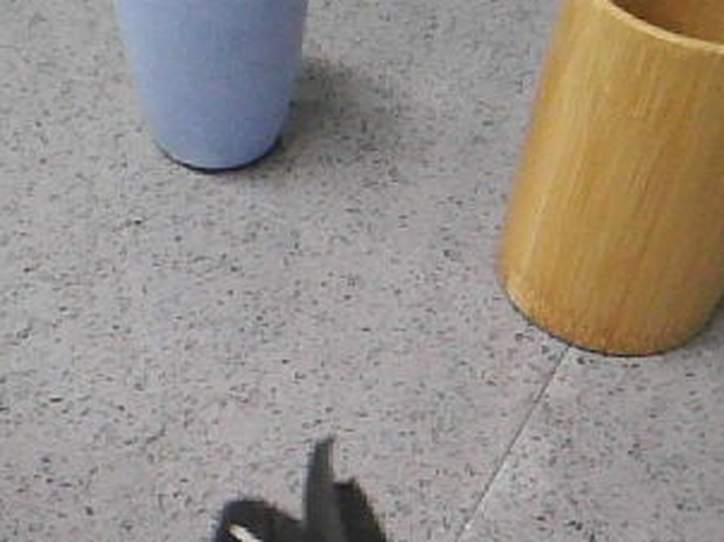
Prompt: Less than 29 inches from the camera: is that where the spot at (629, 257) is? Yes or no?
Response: Yes

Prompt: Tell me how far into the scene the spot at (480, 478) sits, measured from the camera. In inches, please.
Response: 15.1

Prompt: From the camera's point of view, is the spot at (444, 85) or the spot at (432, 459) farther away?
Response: spot at (444, 85)

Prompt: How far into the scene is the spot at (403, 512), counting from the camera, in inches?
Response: 14.7

